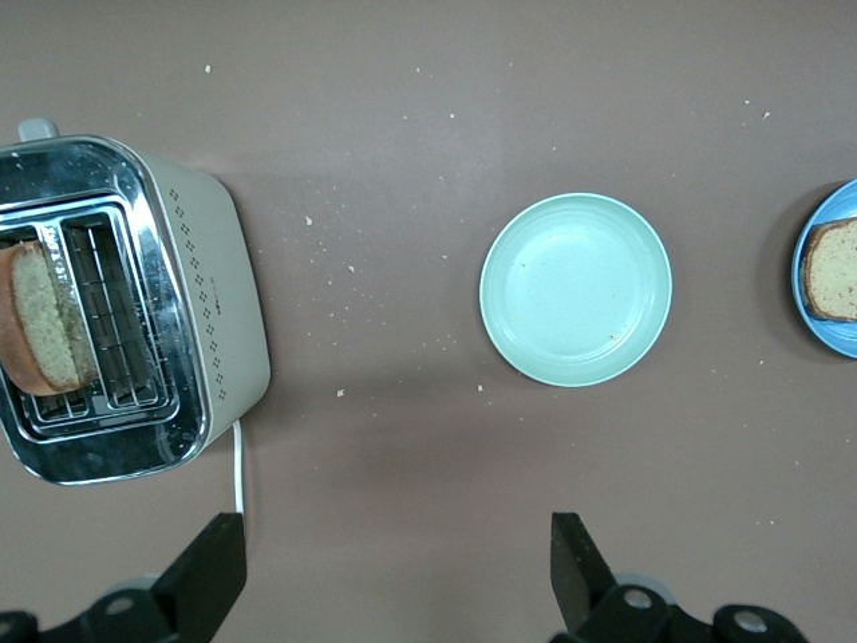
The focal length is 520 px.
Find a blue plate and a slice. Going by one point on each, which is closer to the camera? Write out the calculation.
Blue plate: at (576, 287), depth ≈ 54.8 cm
Slice: at (46, 351), depth ≈ 34.1 cm
Comparison: 34.1 < 54.8
Closer: slice
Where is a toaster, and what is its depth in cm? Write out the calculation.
Position in the image: (138, 231)
Edge pixels: (135, 152), (135, 476)
Size in the image = 476 - 152 = 324 px
Actual size ≈ 23.5 cm
Depth = focal length · actual size / size in the image = 520 · 23.5 / 324 = 37.7 cm
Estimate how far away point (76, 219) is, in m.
0.359
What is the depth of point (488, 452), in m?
0.578
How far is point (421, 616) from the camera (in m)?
0.607
